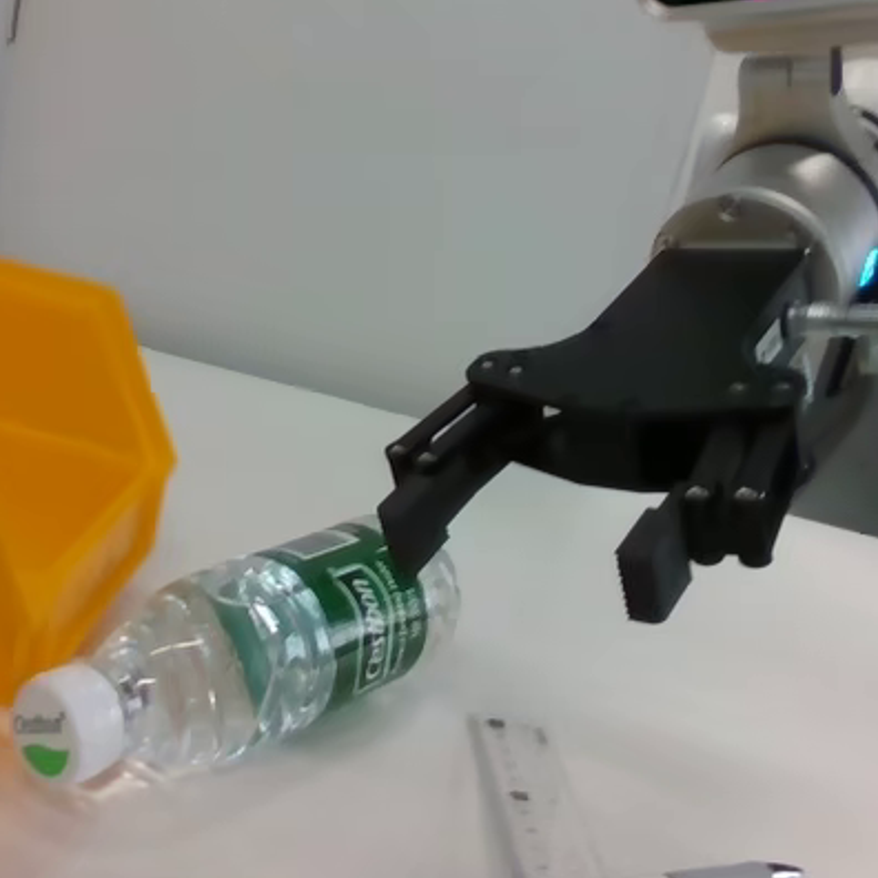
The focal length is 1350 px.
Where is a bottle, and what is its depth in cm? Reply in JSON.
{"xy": [260, 644], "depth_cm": 42.9}
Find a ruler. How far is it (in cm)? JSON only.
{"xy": [531, 812], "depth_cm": 45.0}
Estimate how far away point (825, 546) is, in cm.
74.1
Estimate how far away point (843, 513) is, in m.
2.02
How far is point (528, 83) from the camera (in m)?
0.78
